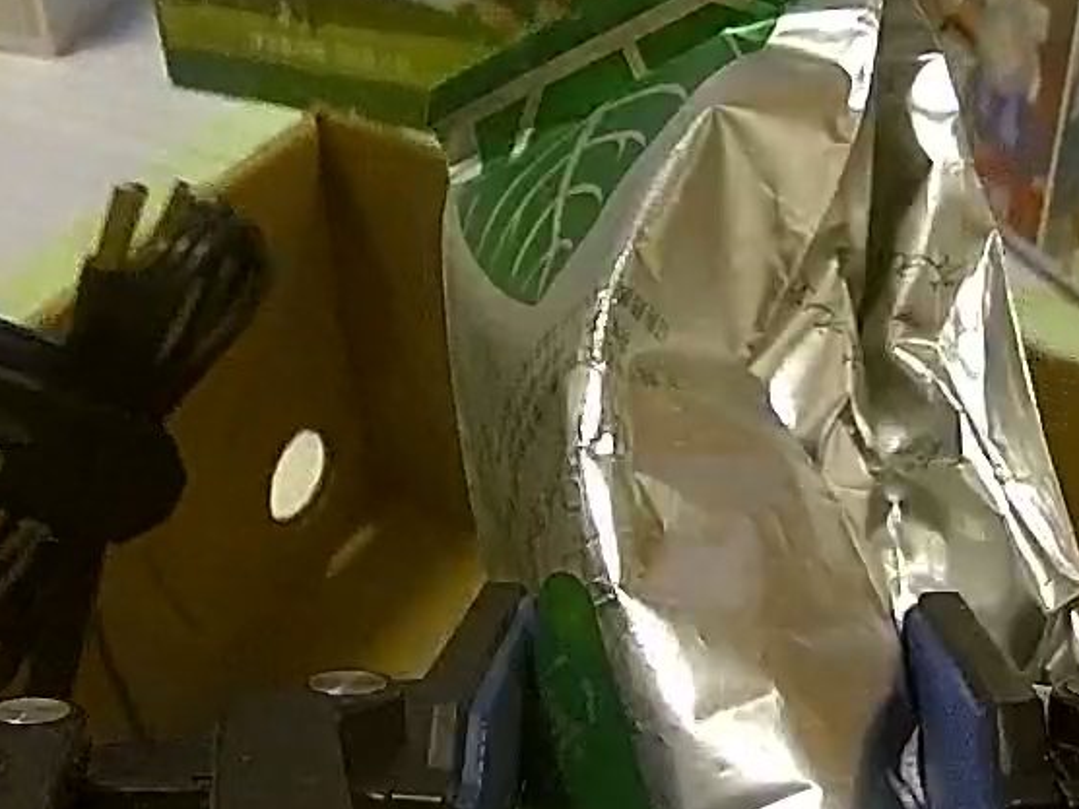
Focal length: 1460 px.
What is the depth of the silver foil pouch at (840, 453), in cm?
14.9
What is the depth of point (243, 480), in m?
0.348
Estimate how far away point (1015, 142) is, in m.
0.496
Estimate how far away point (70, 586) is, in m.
0.207
